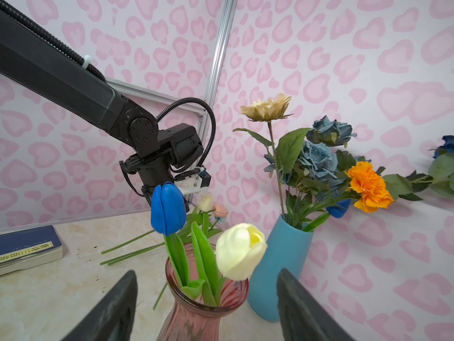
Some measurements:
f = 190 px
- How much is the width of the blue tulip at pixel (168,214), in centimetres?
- About 2.9 centimetres, judging by the image.
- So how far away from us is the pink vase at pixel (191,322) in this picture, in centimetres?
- It's 19.7 centimetres away.
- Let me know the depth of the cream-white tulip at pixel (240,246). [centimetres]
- It's roughly 11.9 centimetres from the lens.
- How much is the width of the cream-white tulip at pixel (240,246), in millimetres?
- Around 29 millimetres across.
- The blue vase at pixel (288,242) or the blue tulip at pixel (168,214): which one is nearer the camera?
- the blue tulip
